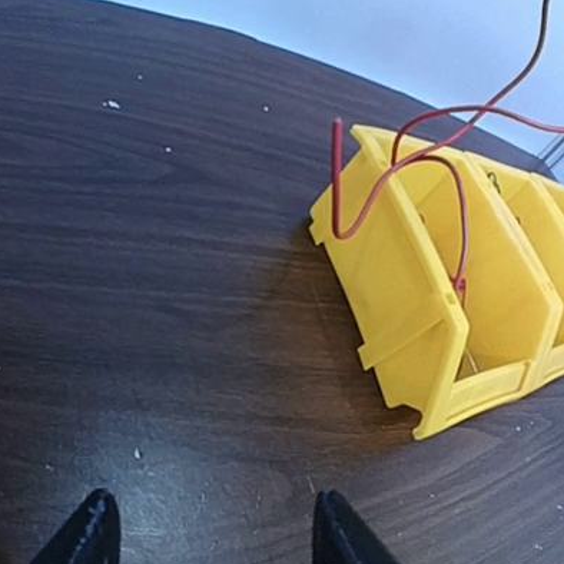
| the yellow bin near column 445, row 361 depth along approach from the jaw tips (inches) | 4.4 |
| required lateral move for the yellow bin near column 445, row 361 | right |
